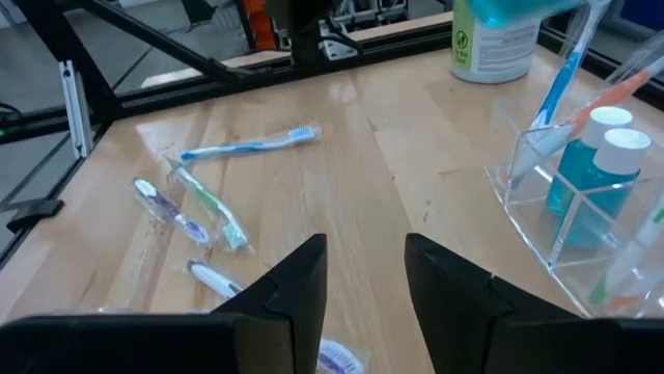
The blue bottle @ x=609, y=117 on the left side of the tool?
(1) Yes
(2) No
(2) No
Tell me the gap between the fingertips and the toothbrush @ x=305, y=134.
(1) 33.0 cm
(2) 17.8 cm
(3) 60.9 cm
(4) 112.7 cm
(1) 33.0 cm
How far ahead of the fingertips, along the approach axis, is the blue bottle @ x=609, y=117?
(1) 23.6 cm
(2) 12.2 cm
(3) 45.4 cm
(4) 87.5 cm
(2) 12.2 cm
In the gripper's own coordinates, how far up or down is the blue bottle @ x=609, y=117 from its approach axis?
(1) down by 2.3 cm
(2) up by 2.3 cm
(2) up by 2.3 cm
